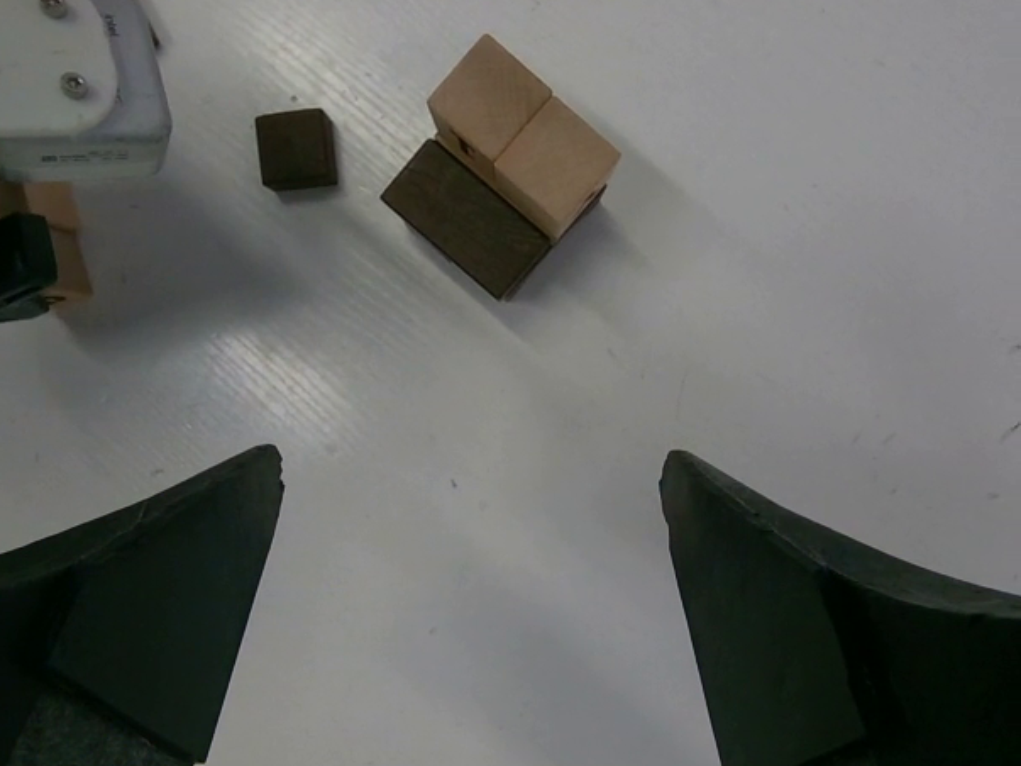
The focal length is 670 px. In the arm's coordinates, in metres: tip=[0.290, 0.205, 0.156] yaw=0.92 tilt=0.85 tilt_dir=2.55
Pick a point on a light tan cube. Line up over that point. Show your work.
Light tan cube: at (559, 163)
Spot straight below the gripper: (505, 413)
Error right in the image ≈ 0.022 m
Error up in the image ≈ 0.086 m
Image right, in the arm's axes = (cos(yaw), sin(yaw)) = (cos(0.92), sin(0.92)) = (0.606, 0.796)
Image up, in the arm's axes = (-sin(yaw), cos(yaw)) = (-0.796, 0.606)
Move = error right · image right + error up · image up = 0.022 · (0.606, 0.796) + 0.086 · (-0.796, 0.606) = (-0.055, 0.070) m
New position = tip + move = (0.290, 0.205) + (-0.055, 0.070) = (0.235, 0.275) m
Distance to move = √((-0.055)² + 0.070²) = 0.089 m
Lined up before the move (within 0.02 m)? 0.089 ≥ 0.02, so no
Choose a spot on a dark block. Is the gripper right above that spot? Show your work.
Dark block: at (297, 146)
Spot straight below the gripper: (505, 413)
Error right in the image ≈ -0.087 m
Error up in the image ≈ 0.114 m
Image right, in the arm's axes = (cos(yaw), sin(yaw)) = (cos(0.92), sin(0.92)) = (0.606, 0.796)
Image up, in the arm's axes = (-sin(yaw), cos(yaw)) = (-0.796, 0.606)
Move = error right · image right + error up · image up = -0.087 · (0.606, 0.796) + 0.114 · (-0.796, 0.606) = (-0.143, 0.000) m
New position = tip + move = (0.290, 0.205) + (-0.143, 0.000) = (0.147, 0.205) m
Distance to move = √((-0.143)² + 0.000²) = 0.143 m
Lined up (within 0.02 m)? 0.143 ≥ 0.02, so no
